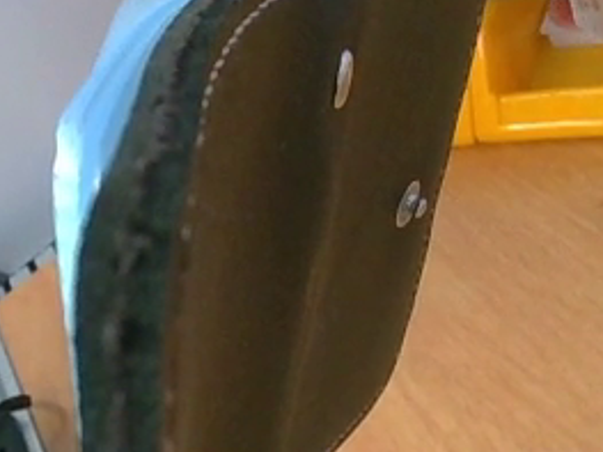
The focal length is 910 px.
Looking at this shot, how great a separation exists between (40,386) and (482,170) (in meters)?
0.350

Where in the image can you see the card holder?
(296, 191)

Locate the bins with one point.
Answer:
[583, 76]

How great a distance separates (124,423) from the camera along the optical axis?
0.064 meters

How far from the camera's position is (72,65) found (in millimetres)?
762

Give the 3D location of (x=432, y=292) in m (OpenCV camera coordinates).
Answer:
(0.076, 0.040, 0.560)

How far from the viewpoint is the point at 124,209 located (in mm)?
65

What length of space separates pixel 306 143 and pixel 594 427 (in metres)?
0.400

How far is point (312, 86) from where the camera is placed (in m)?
0.106

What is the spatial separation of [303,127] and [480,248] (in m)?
0.475

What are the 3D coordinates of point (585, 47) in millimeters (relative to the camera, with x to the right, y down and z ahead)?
(181, -115, 633)

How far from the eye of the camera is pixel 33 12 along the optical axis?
0.722 meters

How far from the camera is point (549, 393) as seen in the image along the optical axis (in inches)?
19.21

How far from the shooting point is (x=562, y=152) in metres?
0.589

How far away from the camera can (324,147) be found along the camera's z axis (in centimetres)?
11.4

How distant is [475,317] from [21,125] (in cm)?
43.3
